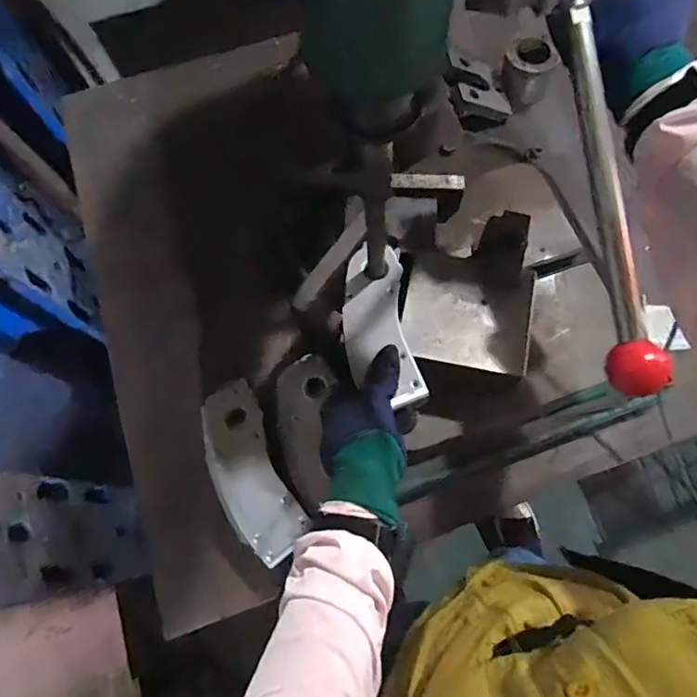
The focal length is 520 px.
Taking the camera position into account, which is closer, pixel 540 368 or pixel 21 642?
pixel 540 368

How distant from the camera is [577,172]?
729 mm

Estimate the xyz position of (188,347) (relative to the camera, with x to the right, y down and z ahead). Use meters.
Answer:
(-0.200, -0.001, 0.675)

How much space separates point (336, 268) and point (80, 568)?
575mm

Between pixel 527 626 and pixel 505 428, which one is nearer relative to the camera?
pixel 527 626

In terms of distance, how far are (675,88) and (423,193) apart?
0.295m

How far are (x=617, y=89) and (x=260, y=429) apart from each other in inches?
17.37

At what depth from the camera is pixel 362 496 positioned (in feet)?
1.448

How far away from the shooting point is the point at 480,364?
500 mm

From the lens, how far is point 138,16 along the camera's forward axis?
1.180 metres

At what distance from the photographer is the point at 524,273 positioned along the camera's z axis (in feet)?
1.711

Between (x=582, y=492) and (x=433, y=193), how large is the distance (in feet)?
3.162

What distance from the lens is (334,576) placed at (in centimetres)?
38.4

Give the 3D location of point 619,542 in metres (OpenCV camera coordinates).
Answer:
(0.654, 0.466, 1.234)

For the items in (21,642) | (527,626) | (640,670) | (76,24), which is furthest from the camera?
(76,24)

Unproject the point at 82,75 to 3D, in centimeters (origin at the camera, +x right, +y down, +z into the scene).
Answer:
(-60.8, -63.1, 123.3)

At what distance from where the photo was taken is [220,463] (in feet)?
1.843

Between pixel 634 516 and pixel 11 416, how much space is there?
1305 mm

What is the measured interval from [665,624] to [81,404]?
3.321 feet

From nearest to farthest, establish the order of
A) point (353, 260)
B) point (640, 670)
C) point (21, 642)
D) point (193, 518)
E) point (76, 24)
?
point (640, 670) < point (353, 260) < point (193, 518) < point (21, 642) < point (76, 24)

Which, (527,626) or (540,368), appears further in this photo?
(540,368)

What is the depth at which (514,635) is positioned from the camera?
353 millimetres

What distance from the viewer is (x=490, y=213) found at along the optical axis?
641 mm
